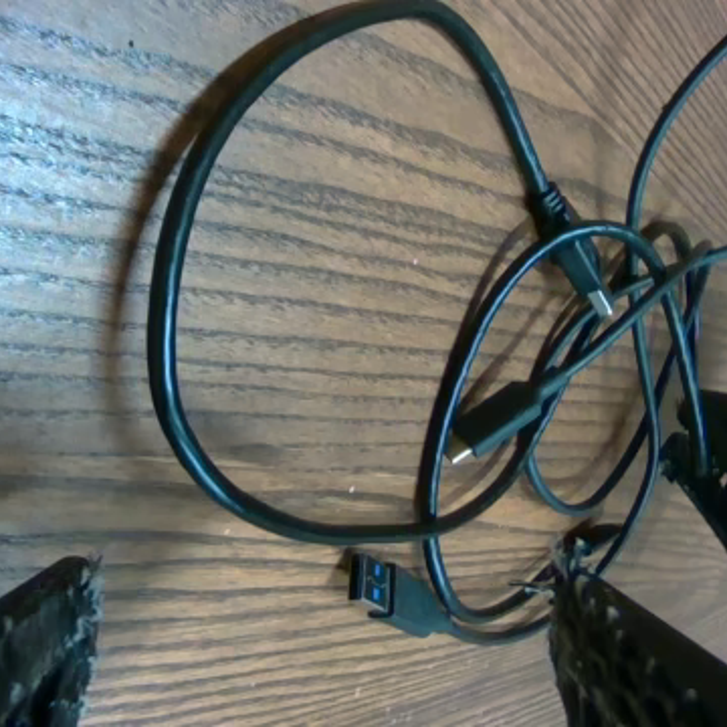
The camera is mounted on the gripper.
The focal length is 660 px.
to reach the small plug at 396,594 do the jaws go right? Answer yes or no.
Yes
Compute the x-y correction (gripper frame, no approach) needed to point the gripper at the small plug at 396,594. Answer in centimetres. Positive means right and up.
(1.8, -6.3)
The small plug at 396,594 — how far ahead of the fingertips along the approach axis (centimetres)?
6.2
